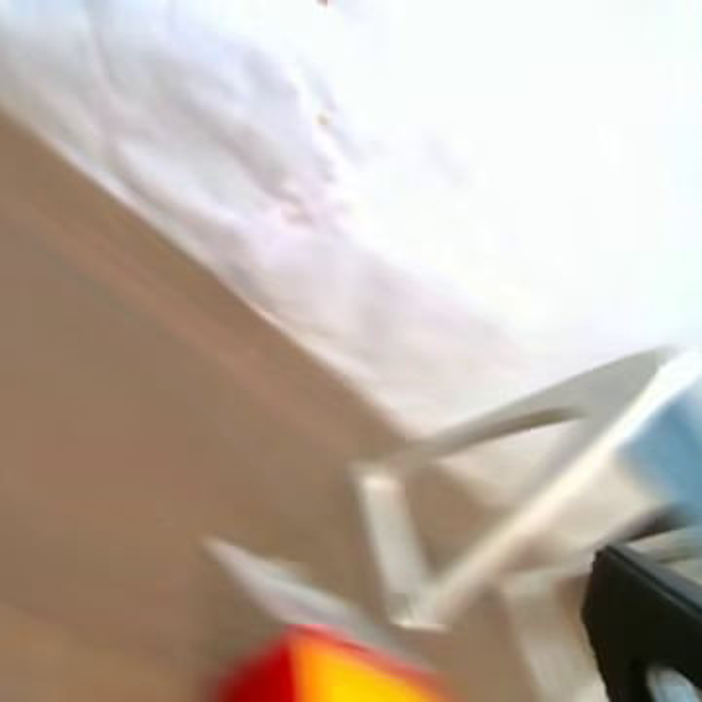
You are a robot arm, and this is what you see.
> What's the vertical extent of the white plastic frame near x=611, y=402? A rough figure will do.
Around 0.27 metres
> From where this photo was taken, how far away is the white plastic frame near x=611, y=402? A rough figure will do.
Around 0.46 metres
